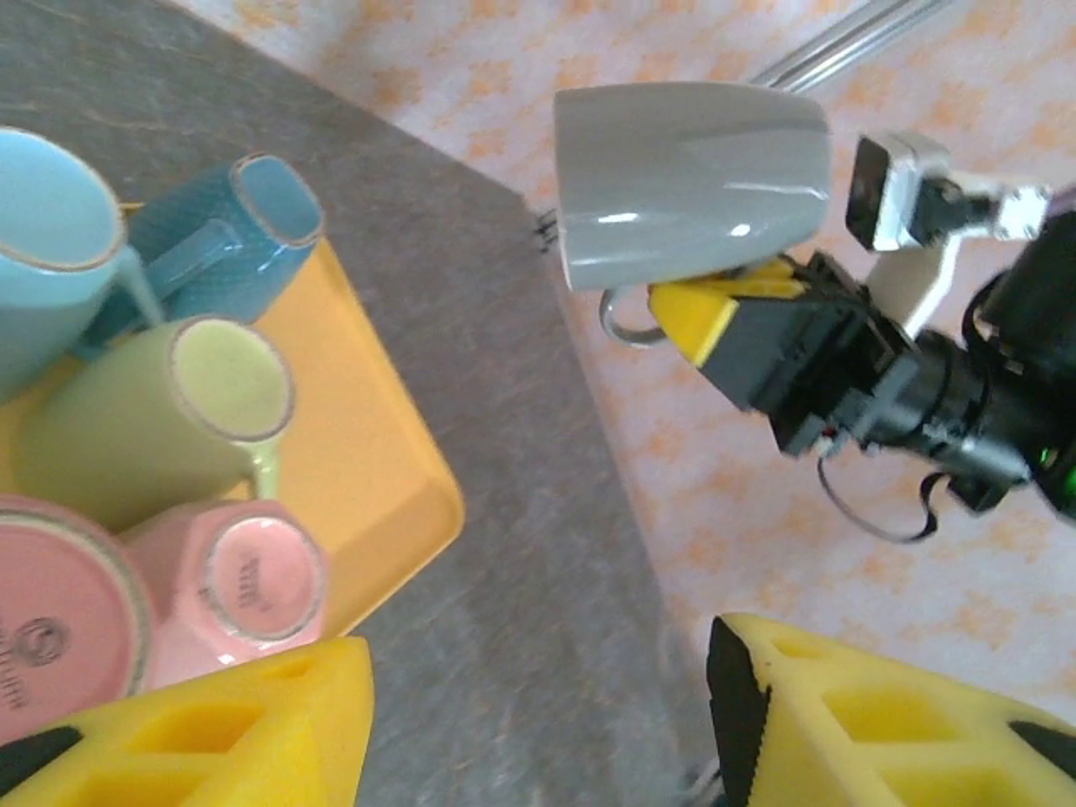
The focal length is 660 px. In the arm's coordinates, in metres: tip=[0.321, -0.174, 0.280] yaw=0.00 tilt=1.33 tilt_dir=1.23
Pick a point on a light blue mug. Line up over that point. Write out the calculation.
Light blue mug: at (226, 239)
Going straight down, the gripper lands: left of the image
Error right in the image ≈ -0.017 m (measured parallel to the ground, though from here the point appears right of the landing spot)
Error up in the image ≈ 0.227 m
Image right, in the arm's axes = (cos(yaw), sin(yaw)) = (cos(0.00), sin(0.00)) = (1.000, 0.000)
Image up, in the arm's axes = (-sin(yaw), cos(yaw)) = (0.000, 1.000)
Move = error right × image right + error up × image up = -0.017 × (1.000, 0.000) + 0.227 × (0.000, 1.000) = (-0.017, 0.227) m
Goal = tip + move = (0.321, -0.174) + (-0.017, 0.227) = (0.304, 0.053) m
Length of the move = √((-0.017)² + 0.227²) = 0.228 m
Lined up to begin with (within 0.02 m)? 0.228 ≥ 0.02, so no
